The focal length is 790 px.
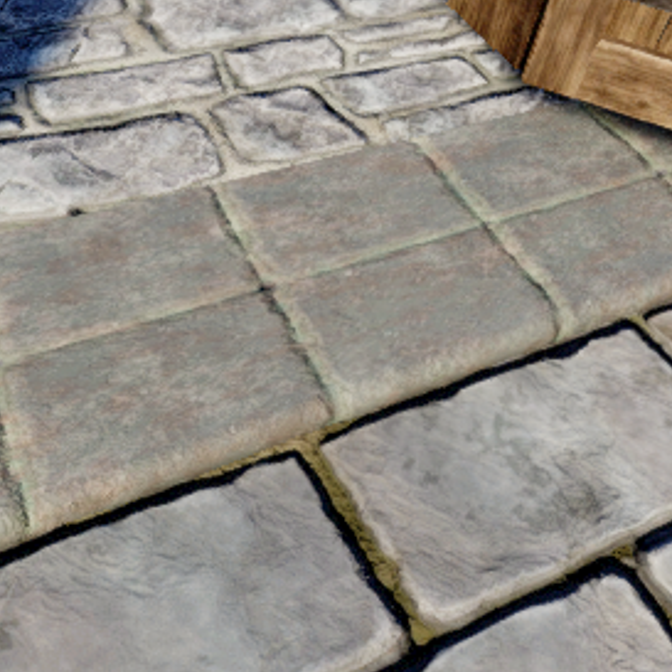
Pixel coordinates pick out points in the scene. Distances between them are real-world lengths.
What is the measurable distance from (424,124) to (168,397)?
3.34 ft

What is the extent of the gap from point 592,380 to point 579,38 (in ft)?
2.73

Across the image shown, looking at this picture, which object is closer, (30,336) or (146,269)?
(30,336)

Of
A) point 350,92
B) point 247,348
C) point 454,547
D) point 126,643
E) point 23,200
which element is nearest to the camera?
point 126,643

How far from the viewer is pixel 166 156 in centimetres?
176

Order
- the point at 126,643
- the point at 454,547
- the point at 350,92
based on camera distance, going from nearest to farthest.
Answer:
the point at 126,643 < the point at 454,547 < the point at 350,92

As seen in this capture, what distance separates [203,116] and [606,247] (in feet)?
3.24

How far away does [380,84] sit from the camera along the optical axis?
2047mm

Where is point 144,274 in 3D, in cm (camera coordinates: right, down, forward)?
(-38, -13, 153)

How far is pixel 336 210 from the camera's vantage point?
67.4 inches

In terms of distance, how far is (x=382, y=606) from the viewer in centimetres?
125

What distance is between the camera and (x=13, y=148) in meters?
1.71

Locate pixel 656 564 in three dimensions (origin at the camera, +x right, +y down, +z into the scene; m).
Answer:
(0.53, 0.37, 1.36)

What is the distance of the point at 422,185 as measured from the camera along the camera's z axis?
1.80m

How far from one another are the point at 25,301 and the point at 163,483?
0.44 meters

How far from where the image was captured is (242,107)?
1.91 m

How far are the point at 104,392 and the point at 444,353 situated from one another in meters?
0.63

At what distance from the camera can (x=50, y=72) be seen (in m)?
1.89

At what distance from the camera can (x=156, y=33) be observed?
6.76ft

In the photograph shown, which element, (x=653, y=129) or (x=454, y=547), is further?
(x=653, y=129)

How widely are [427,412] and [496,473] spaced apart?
0.53 ft

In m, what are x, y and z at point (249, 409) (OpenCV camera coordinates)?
(-0.15, 0.12, 1.38)

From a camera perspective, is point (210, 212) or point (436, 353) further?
point (210, 212)
